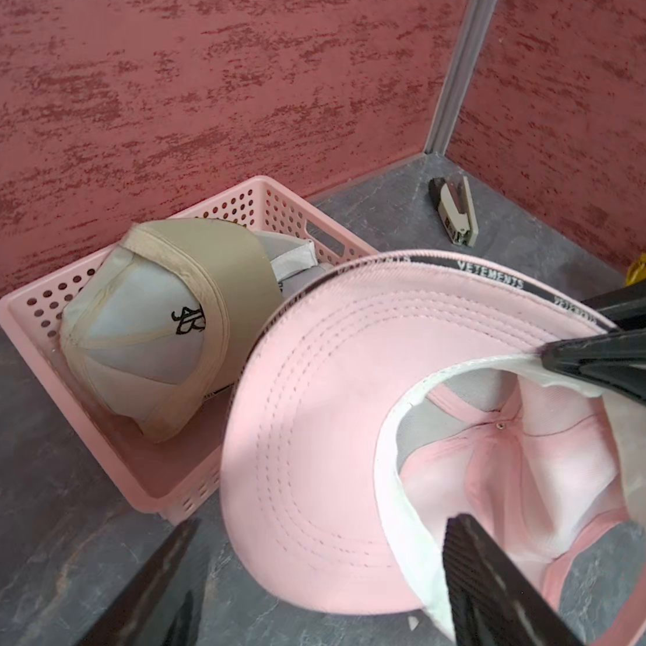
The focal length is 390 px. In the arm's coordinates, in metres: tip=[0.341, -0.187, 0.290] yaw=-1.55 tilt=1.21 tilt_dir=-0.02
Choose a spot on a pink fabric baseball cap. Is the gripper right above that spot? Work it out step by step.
Pink fabric baseball cap: at (402, 418)
Where the gripper would land: (300, 605)
Offset right in the picture ≈ 0.044 m
Offset up in the picture ≈ 0.068 m
Picture right, in the arm's axes = (cos(yaw), sin(yaw)) = (cos(-1.55), sin(-1.55)) = (0.021, -1.000)
Picture up, in the arm's axes = (-sin(yaw), cos(yaw)) = (1.000, 0.021)
Move = offset right * picture right + offset up * picture up = 0.044 * (0.021, -1.000) + 0.068 * (1.000, 0.021) = (0.069, -0.043) m
New position = tip + move = (0.341, -0.187) + (0.069, -0.043) = (0.410, -0.230) m
Length of the move = sqrt(0.069^2 + (-0.043)^2) = 0.081 m
Lined up (within 0.02 m)? 0.081 >= 0.02, so no
